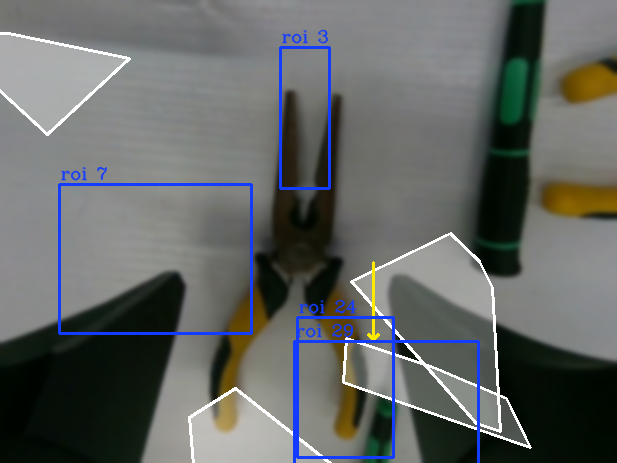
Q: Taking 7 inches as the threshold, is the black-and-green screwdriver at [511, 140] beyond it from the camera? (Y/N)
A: N.
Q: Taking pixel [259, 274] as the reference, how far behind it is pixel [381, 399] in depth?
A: 1.6 inches.
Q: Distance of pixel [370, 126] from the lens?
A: 5.7 inches.
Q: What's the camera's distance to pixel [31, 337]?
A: 3.3 inches.
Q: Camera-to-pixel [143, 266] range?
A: 6.5 inches.
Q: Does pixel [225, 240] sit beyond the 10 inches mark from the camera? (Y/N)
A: N.
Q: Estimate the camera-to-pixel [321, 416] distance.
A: 8.0 inches.
